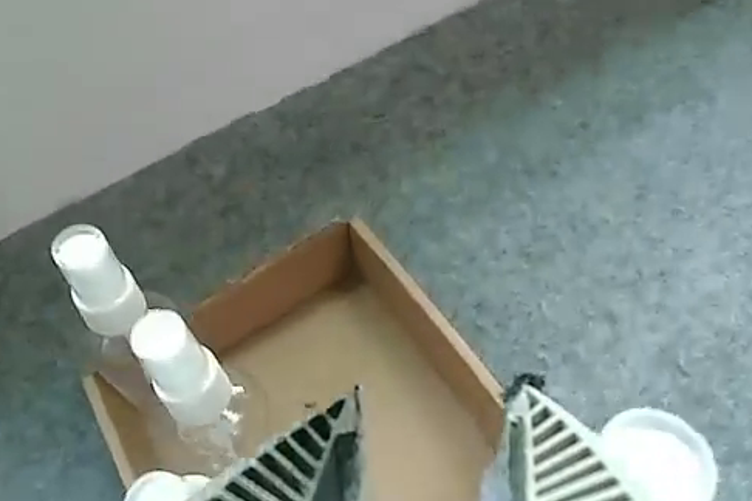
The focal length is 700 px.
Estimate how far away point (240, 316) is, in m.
0.363
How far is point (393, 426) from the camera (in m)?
0.338
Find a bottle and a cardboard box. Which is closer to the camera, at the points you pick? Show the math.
Bottle: pixel (195, 390), depth ≈ 22.9 cm
Cardboard box: pixel (328, 317), depth ≈ 37.6 cm
Depths: 22.9 < 37.6
Answer: bottle
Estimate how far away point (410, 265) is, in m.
0.390
